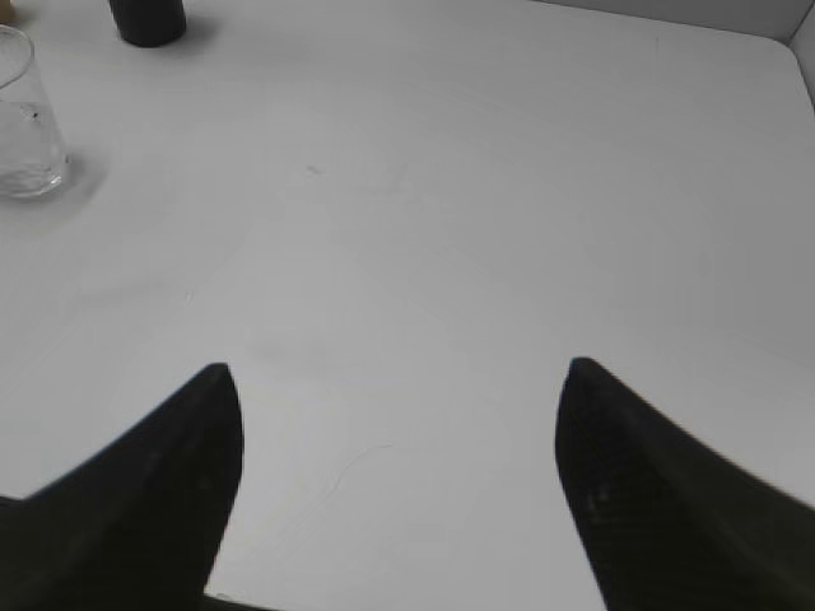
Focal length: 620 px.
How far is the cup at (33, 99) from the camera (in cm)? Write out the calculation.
Physical size ≈ 10.0 cm
Edges: (33, 46), (33, 195)
Apparent size = 195 - 46 = 149 px
Distance from the camera = focal length × physical size / apparent size = 620 × 10.0 / 149 = 41.6 cm
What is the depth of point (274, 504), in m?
0.323
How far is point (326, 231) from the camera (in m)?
0.435
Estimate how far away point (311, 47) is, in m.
0.560
